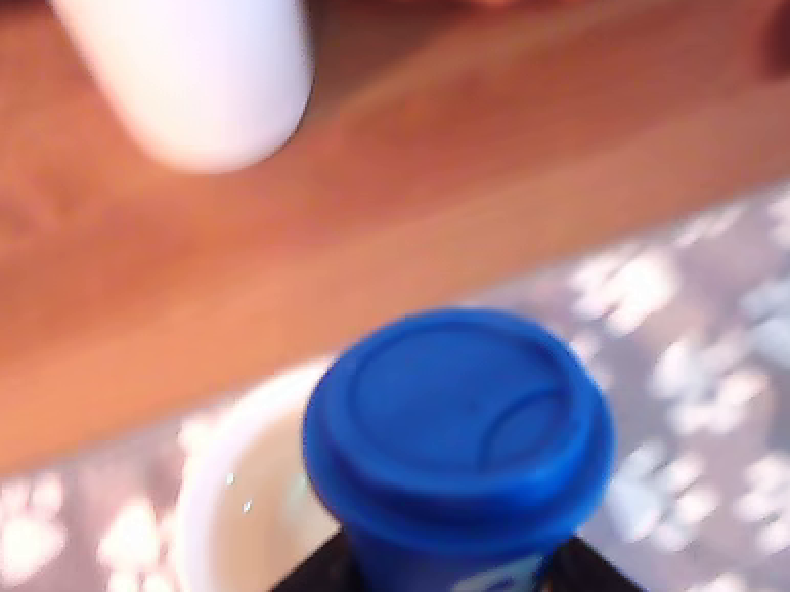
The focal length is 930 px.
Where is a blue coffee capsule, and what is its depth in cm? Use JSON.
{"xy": [459, 482], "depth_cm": 8.9}
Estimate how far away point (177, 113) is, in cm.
30.8
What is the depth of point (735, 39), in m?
0.360
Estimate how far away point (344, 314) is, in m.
0.326
